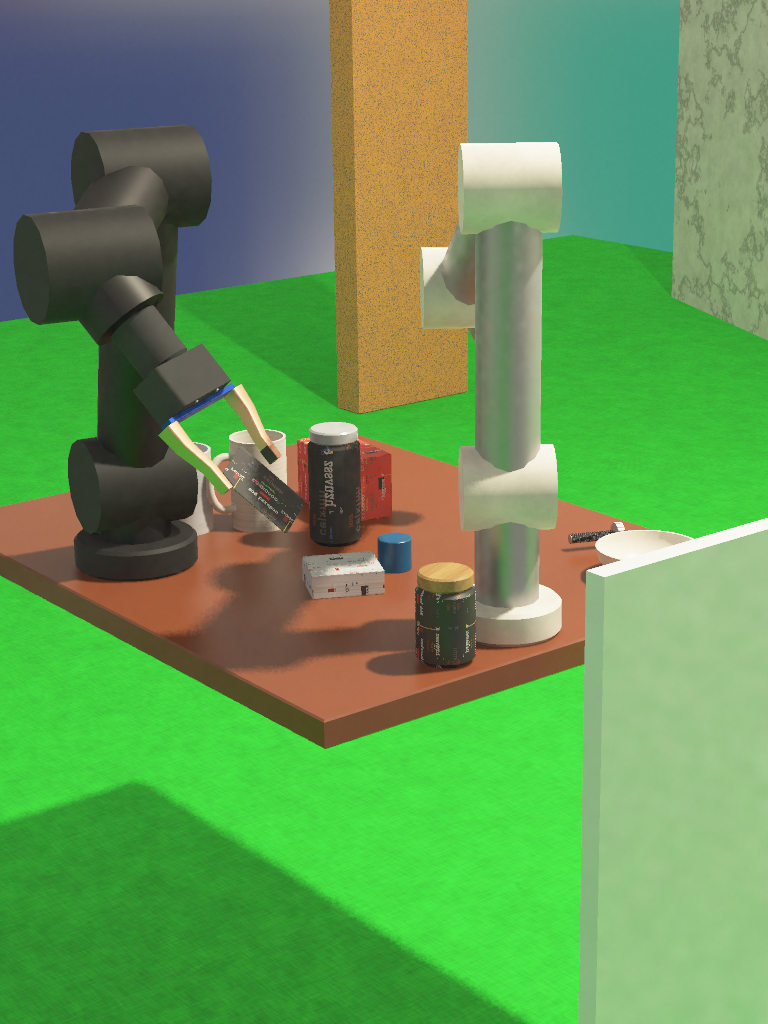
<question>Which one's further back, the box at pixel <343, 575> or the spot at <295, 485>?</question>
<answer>the spot at <295, 485></answer>
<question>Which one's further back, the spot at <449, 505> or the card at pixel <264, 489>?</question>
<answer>the spot at <449, 505></answer>
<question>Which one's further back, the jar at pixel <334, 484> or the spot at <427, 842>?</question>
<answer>the spot at <427, 842></answer>
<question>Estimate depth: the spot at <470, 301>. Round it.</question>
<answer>7 feet</answer>
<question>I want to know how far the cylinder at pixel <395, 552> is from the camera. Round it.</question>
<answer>7 feet</answer>
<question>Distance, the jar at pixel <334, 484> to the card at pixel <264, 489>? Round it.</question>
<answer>1 foot</answer>
